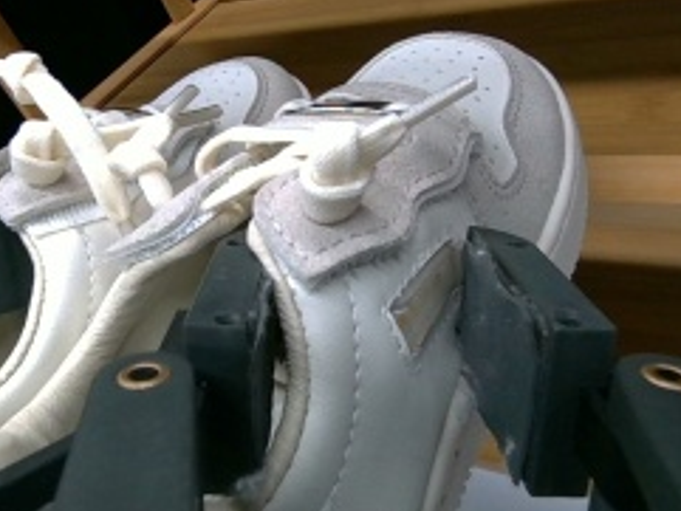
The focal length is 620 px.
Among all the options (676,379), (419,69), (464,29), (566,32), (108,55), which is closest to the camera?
(676,379)

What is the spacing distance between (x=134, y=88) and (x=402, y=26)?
15.7 cm

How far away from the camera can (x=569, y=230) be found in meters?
0.131

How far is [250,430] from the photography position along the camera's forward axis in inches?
2.93

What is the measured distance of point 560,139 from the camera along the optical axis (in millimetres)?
140

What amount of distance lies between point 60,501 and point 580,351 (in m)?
0.055

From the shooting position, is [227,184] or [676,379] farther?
[227,184]

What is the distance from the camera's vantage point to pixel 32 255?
0.120m

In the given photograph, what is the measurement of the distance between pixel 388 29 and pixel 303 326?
10.42 inches

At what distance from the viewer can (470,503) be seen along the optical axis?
317 millimetres

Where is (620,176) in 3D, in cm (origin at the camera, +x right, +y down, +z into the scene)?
(8.4, -2.4, 18.7)

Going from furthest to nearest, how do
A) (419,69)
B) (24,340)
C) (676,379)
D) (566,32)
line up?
1. (566,32)
2. (419,69)
3. (24,340)
4. (676,379)

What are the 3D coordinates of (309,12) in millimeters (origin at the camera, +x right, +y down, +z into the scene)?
(-19, -146, 363)

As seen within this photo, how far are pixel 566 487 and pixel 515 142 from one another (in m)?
0.077

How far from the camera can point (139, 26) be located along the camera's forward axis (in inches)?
59.18

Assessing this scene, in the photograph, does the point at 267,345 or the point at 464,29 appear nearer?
the point at 267,345

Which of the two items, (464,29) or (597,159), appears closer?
(597,159)

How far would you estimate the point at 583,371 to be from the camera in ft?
0.235

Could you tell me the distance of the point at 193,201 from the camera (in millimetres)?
108

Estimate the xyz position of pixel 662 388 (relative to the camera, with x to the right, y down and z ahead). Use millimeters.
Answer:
(34, 14, 67)

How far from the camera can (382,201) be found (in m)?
0.095

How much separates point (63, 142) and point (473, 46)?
0.104 meters

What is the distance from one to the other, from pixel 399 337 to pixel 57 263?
0.067m
